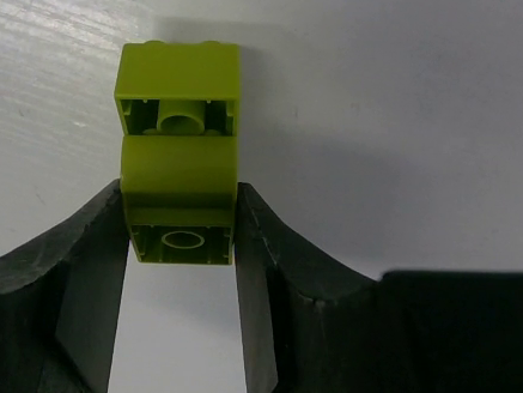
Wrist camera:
Operator: What is the distance between the camera and the lime-green lego at [178, 155], in centimeters?
Robot: 12.6 centimeters
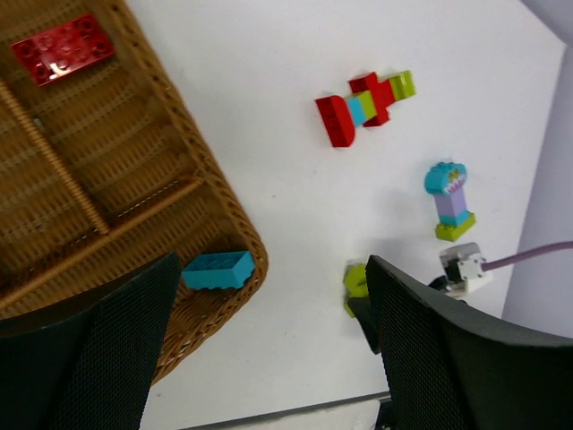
Operator: What is the distance between the camera and the flat red plate at [63, 49], in centimeters?
Robot: 26.5 centimeters
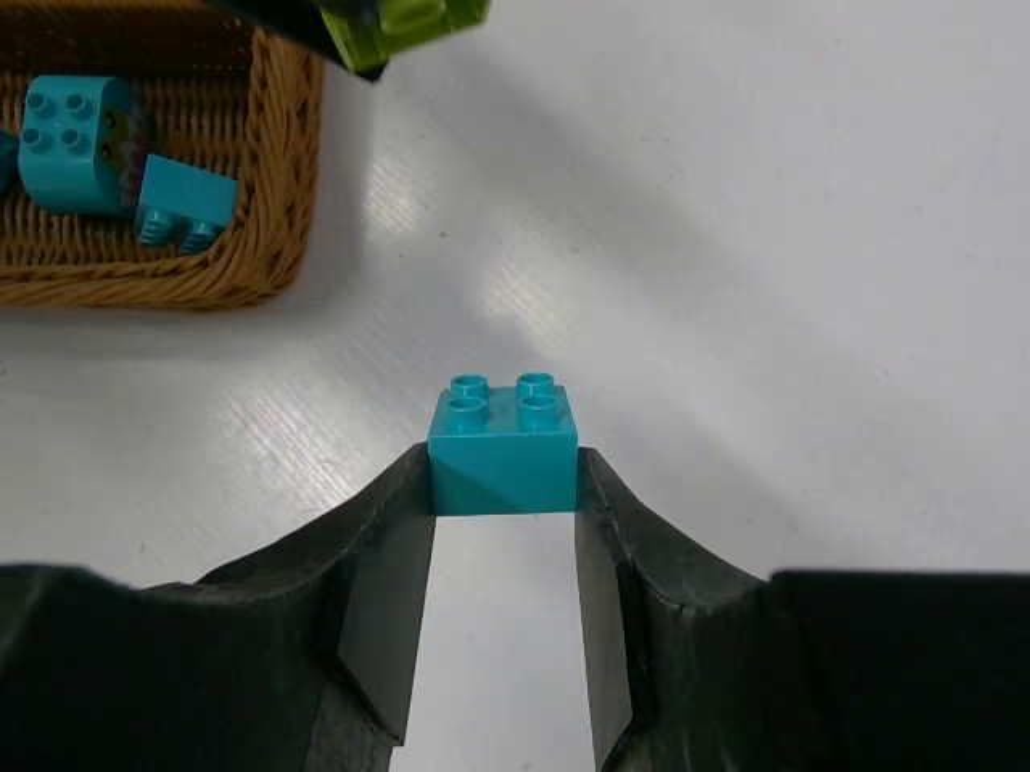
Operator: What is the distance between the camera and the green lego at [403, 23], in centimeters?
Robot: 12.5 centimeters
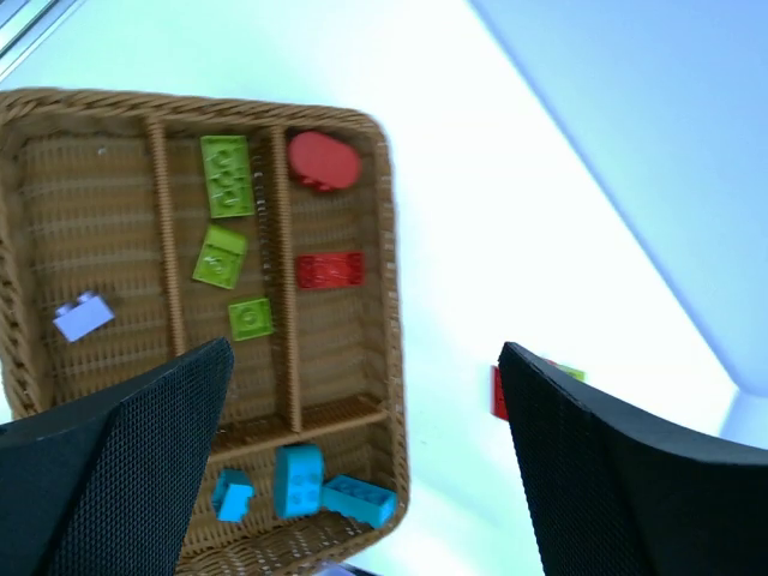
Operator: What is the distance between the camera and the purple brick at [84, 316], in centimeters?
Robot: 33.0 centimeters
